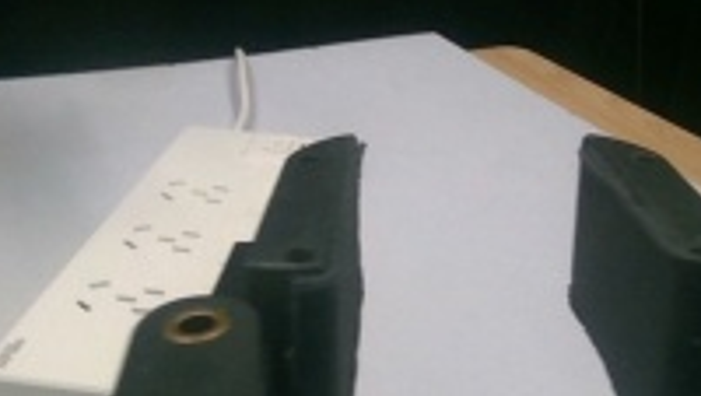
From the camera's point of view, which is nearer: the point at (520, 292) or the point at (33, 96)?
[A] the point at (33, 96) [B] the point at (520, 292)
[B]
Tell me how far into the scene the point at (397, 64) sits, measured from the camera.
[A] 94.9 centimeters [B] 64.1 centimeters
[B]
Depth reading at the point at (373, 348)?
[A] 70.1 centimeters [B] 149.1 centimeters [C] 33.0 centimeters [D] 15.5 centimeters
[C]
